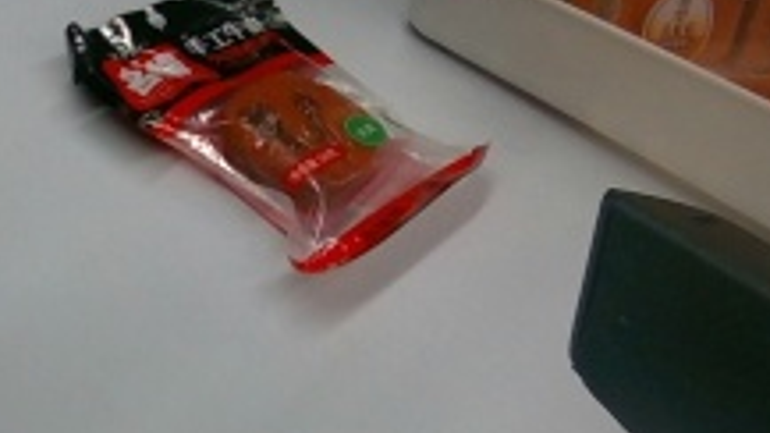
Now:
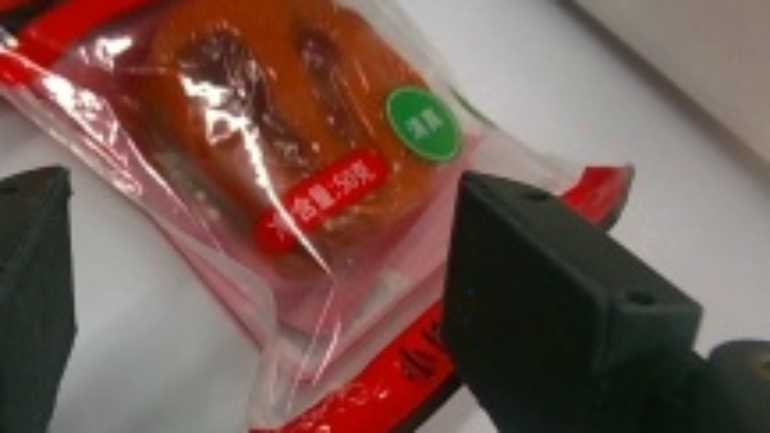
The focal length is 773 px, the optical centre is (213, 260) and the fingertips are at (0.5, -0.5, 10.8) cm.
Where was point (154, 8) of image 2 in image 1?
[224, 96]
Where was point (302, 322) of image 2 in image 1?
[309, 218]
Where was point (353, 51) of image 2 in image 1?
[325, 103]
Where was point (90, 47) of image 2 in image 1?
[196, 117]
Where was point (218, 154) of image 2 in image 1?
[261, 154]
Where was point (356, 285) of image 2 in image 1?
[339, 210]
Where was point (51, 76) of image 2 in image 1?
[180, 131]
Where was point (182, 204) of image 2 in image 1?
[247, 177]
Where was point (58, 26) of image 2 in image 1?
[180, 110]
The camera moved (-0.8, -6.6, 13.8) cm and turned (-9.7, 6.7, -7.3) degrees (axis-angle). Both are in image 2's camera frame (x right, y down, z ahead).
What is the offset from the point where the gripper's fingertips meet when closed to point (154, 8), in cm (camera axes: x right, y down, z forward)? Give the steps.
Match in image 1: (224, 96)
Lens distortion: small
Corrected for the turn = (224, 96) rotated by (9.7, -6.7, 7.3) degrees = (162, -51)
Parallax in y = -51 - 8 = -59 px
Pixels from centre = -51 - 260 = -311 px
Depth = (focal length * move down - pixels from centre * move ahead) / parallax = (773 * (-6.6) - (-311) * 13.8) / (-59) = (-5101.8 - (-4291.8)) / (-59) = -810 / (-59) = 13.7 cm
Right of the camera = (x - centre x) * depth / focal length = (154 - 213) * 13.7 / 773 = -1.0 cm
Down from the camera = (y - centre y) * depth / focal length = (8 - 260) * 13.7 / 773 = -4.5 cm
Offset = (right, down, depth) - fingertips = (-1.0, -4.5, 13.7) - (0.5, -0.5, 10.8) = (-1.5, -4.0, 2.9) cm
Between the fingers? no
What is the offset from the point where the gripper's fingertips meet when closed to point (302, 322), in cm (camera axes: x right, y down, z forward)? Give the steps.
Match in image 1: (309, 218)
Lens distortion: small
Corrected for the turn = (309, 218) rotated by (9.7, -6.7, 7.3) degrees = (232, 92)
Parallax in y = 92 - 322 = -230 px
Pixels from centre = 92 - 260 = -168 px
Depth = (focal length * move down - pixels from centre * move ahead) / parallax = (773 * (-6.6) - (-168) * 13.8) / (-230) = (-5101.8 - (-2318.4)) / (-230) = -2783.4 / (-230) = 12.1 cm
Right of the camera = (x - centre x) * depth / focal length = (302 - 213) * 12.1 / 773 = 1.4 cm
Down from the camera = (y - centre y) * depth / focal length = (322 - 260) * 12.1 / 773 = 1.0 cm
Offset = (right, down, depth) - fingertips = (1.4, 1.0, 12.1) - (0.5, -0.5, 10.8) = (0.9, 1.5, 1.3) cm
Between the fingers? maybe
